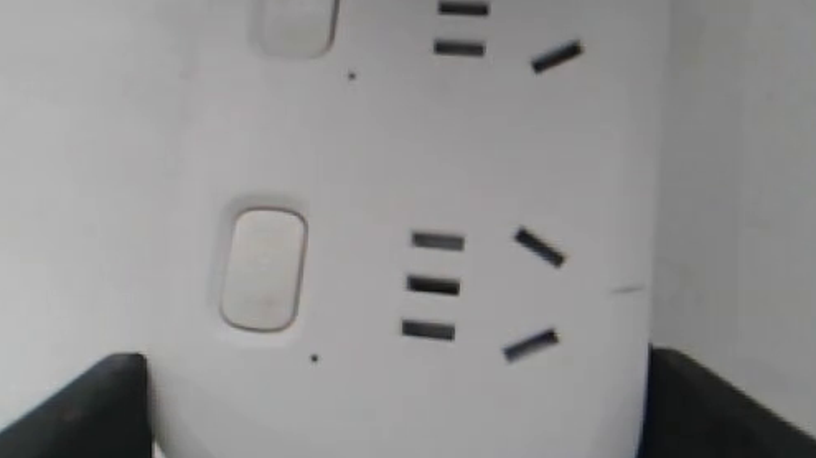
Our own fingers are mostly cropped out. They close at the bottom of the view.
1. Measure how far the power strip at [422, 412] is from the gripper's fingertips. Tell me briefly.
roughly 15mm
